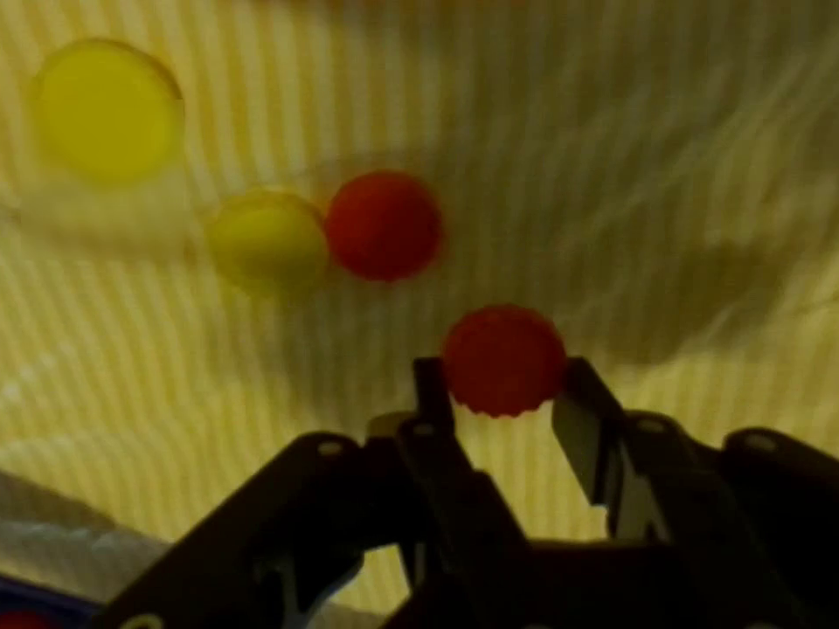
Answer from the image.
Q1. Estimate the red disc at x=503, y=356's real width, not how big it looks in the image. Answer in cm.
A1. approximately 3.0 cm

